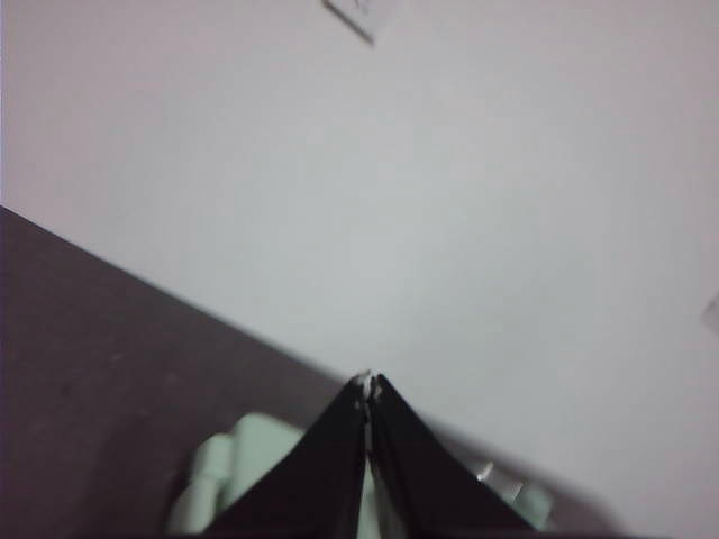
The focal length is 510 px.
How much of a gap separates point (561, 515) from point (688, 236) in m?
0.559

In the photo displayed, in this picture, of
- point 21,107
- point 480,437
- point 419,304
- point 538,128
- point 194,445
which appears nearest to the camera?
point 194,445

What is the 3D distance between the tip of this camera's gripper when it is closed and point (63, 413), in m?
0.452

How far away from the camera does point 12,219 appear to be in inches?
25.88

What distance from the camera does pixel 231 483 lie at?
16.06 inches

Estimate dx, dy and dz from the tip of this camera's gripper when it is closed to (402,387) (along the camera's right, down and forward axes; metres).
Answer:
(0.061, 0.179, 0.780)

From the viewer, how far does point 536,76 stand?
28.64 inches

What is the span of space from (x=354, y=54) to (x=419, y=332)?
44.6 cm

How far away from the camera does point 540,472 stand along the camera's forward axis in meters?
1.052

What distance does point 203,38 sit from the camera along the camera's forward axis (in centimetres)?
63.2

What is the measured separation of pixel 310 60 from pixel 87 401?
0.476m

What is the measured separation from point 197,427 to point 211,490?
17.1cm

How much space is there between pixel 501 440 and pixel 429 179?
552 millimetres

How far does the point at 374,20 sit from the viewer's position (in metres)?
0.662

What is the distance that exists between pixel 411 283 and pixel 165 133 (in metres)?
0.418

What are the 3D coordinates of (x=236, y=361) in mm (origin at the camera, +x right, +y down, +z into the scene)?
(-186, 129, 721)

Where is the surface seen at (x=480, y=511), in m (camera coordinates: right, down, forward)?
(0.015, 0.033, 0.070)

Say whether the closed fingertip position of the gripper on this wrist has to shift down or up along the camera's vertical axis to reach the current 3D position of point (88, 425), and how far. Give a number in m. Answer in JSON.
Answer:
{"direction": "down", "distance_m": 0.114}

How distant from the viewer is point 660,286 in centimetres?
91.1

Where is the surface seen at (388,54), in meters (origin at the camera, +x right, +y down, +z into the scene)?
(0.027, -0.286, 0.678)

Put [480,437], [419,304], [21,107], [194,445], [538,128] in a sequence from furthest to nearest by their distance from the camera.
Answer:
[480,437] → [419,304] → [538,128] → [21,107] → [194,445]

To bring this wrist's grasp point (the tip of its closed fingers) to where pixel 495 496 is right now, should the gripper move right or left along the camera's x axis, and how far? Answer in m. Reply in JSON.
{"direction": "right", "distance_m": 0.017}

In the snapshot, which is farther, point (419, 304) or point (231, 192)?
point (419, 304)

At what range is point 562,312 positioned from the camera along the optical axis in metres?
0.898

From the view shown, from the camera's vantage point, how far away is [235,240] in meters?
0.740

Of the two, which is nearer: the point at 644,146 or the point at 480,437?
the point at 644,146

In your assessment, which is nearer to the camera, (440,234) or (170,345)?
(170,345)
